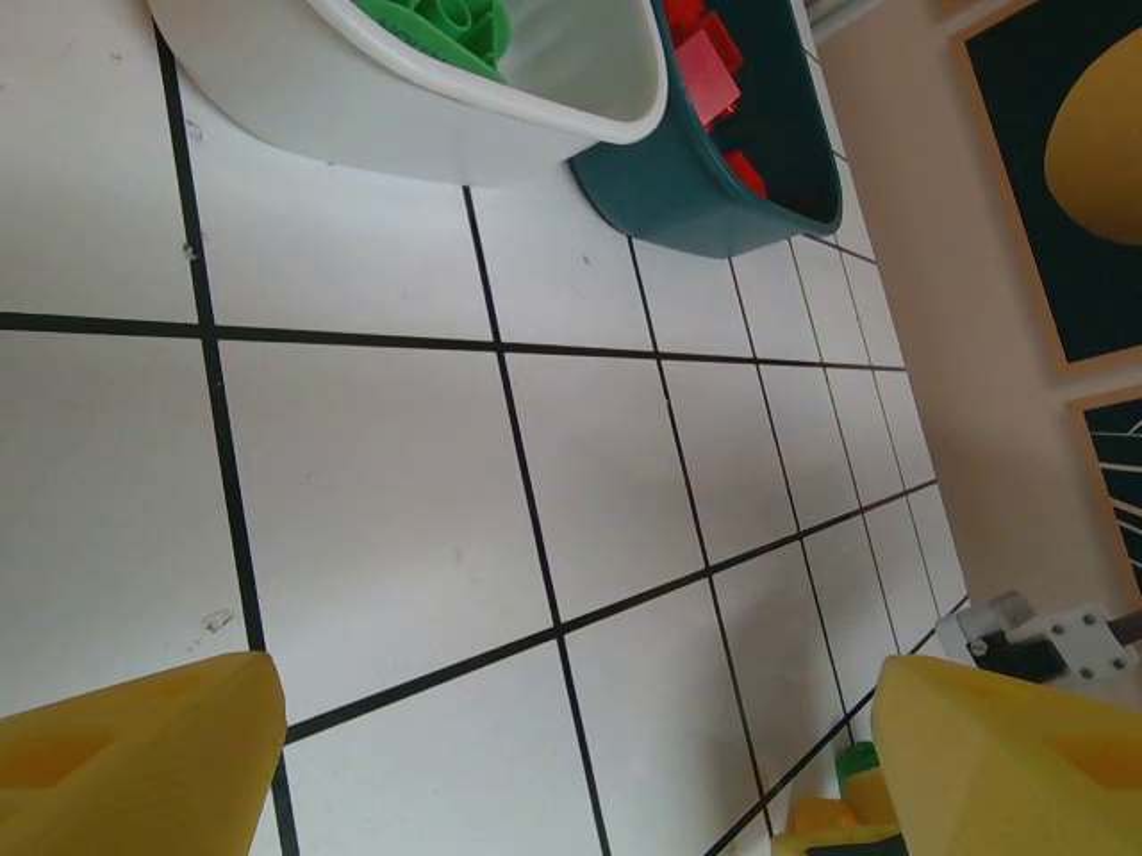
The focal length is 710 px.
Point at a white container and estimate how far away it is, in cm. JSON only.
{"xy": [314, 79], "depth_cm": 17.0}
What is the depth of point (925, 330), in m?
0.660
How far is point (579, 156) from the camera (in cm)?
29.6
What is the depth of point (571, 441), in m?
0.267
